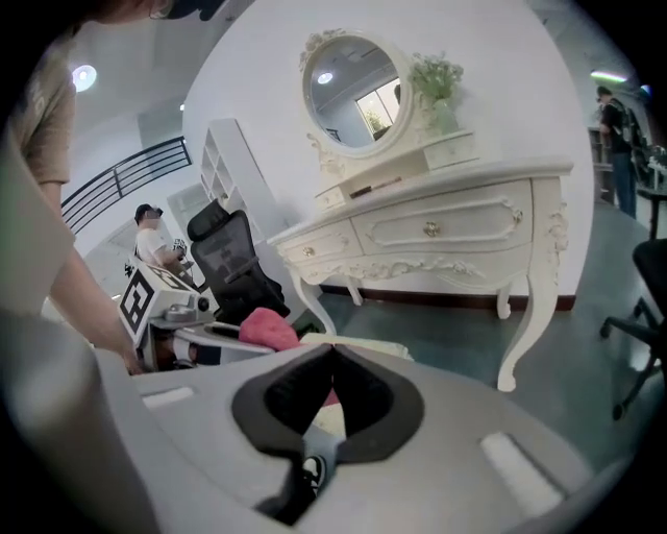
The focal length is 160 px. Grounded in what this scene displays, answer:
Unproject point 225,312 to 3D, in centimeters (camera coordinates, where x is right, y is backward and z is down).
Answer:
(-75.4, -92.6, 34.0)

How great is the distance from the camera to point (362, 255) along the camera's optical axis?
1.535 feet

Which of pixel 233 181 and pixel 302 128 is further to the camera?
pixel 233 181

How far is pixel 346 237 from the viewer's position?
18.28 inches

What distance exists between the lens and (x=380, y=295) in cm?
112.6

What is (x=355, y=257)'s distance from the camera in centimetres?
48.8

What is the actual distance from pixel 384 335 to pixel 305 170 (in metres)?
1.16

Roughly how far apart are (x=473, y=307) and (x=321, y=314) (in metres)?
0.90

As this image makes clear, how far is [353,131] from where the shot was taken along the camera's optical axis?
636 mm

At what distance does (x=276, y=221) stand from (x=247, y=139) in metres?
0.81

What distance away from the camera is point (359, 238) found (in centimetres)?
44.2

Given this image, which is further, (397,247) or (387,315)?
(387,315)

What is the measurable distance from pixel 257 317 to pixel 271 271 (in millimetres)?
1225

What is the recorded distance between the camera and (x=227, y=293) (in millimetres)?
925

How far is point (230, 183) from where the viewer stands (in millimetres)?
1219

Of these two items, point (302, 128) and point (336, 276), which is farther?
point (336, 276)

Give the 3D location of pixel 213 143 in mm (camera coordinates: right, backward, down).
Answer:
(-1130, -1016, -1111)
